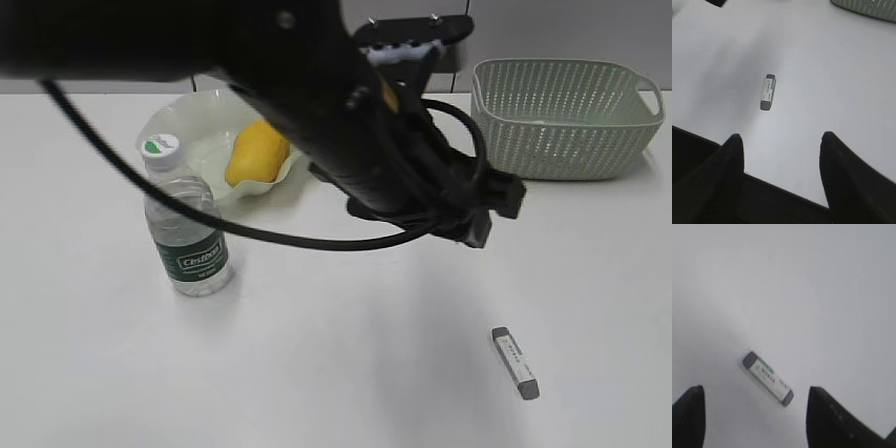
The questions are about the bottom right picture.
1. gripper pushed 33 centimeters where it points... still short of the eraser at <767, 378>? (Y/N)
N
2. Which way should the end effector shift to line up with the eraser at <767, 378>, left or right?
That's right.
